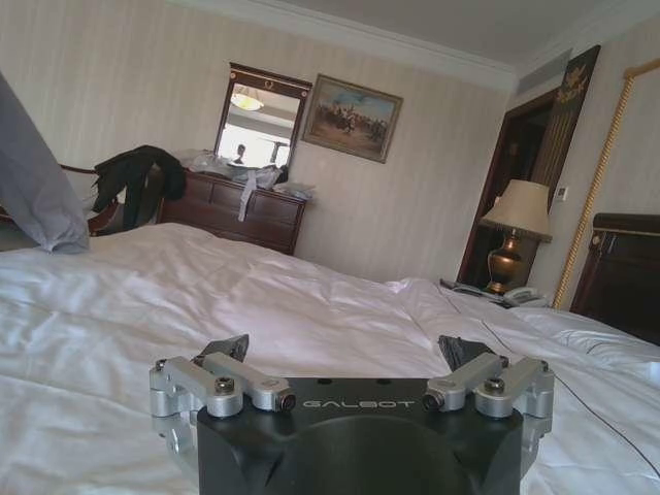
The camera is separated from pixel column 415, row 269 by 3.92 m.
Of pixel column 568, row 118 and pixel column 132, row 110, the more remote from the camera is pixel column 132, row 110.
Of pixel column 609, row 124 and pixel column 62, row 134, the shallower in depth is pixel column 609, row 124.
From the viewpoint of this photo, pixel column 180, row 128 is 3.72 m away.
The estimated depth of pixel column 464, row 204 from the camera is 3.86 m.
